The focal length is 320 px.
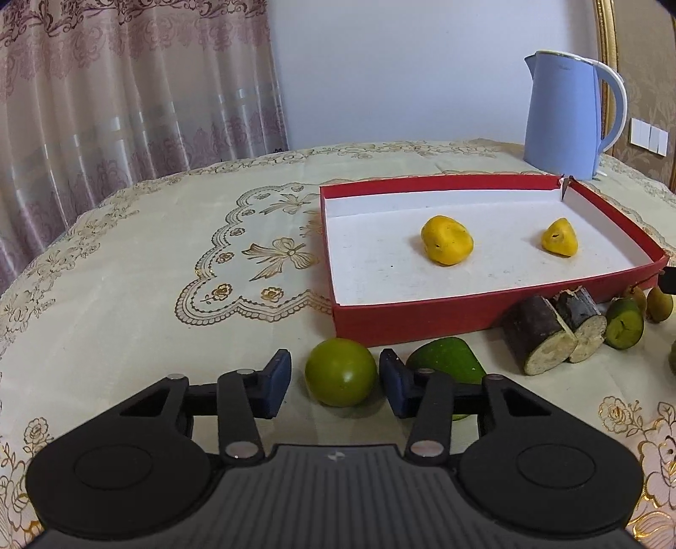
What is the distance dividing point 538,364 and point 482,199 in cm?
23.2

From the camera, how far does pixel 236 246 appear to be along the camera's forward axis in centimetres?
29.9

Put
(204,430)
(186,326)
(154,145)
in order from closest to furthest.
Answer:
(204,430) < (186,326) < (154,145)

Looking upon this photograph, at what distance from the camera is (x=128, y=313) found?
22.7cm

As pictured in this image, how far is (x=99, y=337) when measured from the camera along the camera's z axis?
0.670 ft

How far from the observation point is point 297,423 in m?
0.14

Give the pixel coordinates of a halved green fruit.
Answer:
(624, 324)

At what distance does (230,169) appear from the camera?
0.54 metres

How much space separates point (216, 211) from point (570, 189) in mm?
460

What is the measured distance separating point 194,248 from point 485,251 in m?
0.28

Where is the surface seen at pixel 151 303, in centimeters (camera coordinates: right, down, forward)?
(-15.8, 1.9, 23.7)

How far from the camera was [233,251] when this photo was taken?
0.29 m

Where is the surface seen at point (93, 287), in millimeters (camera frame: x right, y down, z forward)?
(-260, 7, 267)

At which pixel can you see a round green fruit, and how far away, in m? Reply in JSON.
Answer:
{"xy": [340, 372], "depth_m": 0.127}

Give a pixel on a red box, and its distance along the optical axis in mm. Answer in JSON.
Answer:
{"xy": [423, 323], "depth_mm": 169}

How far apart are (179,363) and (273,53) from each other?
52.81 inches

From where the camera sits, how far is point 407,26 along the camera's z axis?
2.824 feet

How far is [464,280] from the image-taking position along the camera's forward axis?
22.1 cm

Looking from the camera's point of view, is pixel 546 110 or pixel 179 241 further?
pixel 546 110

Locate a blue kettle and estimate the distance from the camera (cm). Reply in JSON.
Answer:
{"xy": [566, 114], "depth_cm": 37.3}

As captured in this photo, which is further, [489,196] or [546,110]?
[546,110]
